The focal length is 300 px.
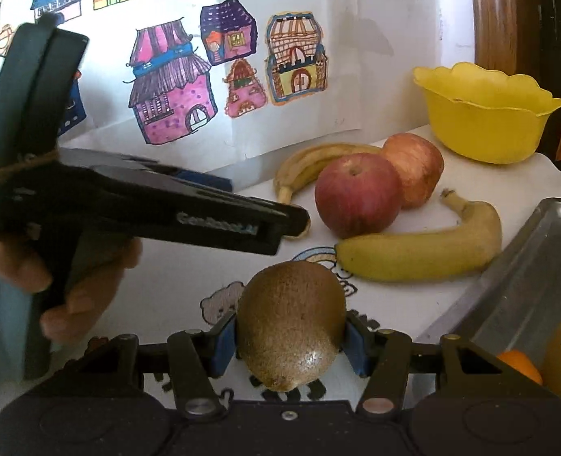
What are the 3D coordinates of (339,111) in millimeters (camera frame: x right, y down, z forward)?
(72, -145, 354)

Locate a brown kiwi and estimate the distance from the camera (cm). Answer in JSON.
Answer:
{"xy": [292, 323], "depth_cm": 11.0}

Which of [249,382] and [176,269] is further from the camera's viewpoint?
[176,269]

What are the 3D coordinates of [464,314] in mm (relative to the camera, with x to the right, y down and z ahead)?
(106, 48, 146)

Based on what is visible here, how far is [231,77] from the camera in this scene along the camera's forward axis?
264mm

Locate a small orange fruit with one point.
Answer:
[520, 366]

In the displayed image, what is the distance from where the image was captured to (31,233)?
103 mm

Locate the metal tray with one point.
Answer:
[550, 274]

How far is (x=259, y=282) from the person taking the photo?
0.416 ft

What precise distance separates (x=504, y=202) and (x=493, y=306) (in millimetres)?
162

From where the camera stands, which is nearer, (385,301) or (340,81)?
(385,301)

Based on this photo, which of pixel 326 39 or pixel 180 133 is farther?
pixel 326 39

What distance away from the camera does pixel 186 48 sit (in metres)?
0.229

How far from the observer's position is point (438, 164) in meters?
0.235

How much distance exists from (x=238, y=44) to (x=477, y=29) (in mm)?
395

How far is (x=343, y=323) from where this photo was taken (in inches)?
4.67

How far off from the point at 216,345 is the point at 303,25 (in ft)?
1.055

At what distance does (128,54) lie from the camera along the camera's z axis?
0.671 ft

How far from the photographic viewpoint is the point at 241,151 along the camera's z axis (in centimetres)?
29.9

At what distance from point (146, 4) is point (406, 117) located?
39.1 centimetres
